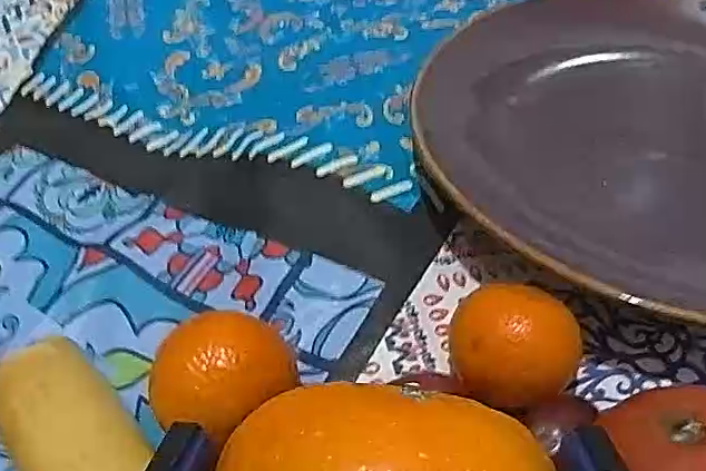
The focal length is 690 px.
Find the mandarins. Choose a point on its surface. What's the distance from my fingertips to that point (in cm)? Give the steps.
Where the fingertips would meet: pixel (387, 462), depth: about 12.9 cm
Mandarins: pixel (515, 343), depth: about 16.1 cm
Forward = object depth - fingertip depth = 16.1 - 12.9 = 3.2 cm
Right of the fingertips: about 3.0 cm
Down from the fingertips: about -2.0 cm
Straight-line distance = sqrt(forward^2 + right^2 + down^2) = sqrt(3.2^2 + 3.0^2 + (-2.0)^2) = 4.8 cm
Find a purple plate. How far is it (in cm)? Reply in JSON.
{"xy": [682, 159], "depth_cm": 22.2}
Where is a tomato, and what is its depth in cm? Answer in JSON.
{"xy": [698, 465], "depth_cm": 11.5}
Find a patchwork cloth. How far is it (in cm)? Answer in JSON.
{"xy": [292, 37], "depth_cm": 29.6}
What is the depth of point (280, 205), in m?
0.23
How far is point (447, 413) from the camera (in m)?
0.11
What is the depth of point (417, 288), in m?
0.20
